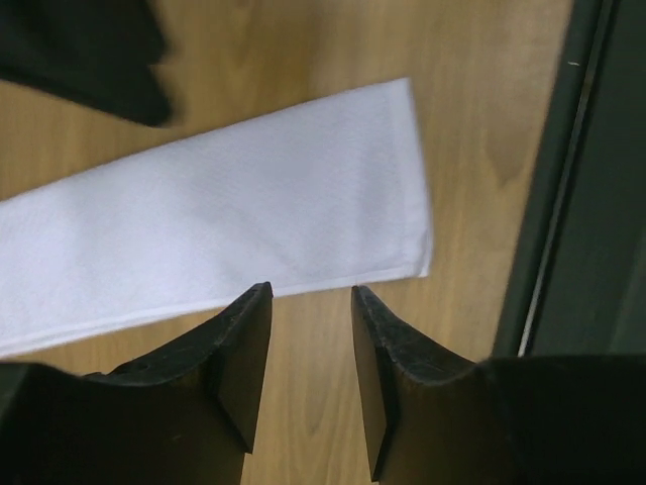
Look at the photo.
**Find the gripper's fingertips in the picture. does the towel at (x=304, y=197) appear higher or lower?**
higher

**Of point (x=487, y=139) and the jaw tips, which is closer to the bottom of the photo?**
the jaw tips

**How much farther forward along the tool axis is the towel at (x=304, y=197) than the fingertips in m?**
approximately 0.107 meters

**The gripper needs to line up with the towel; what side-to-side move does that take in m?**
0.008 meters left

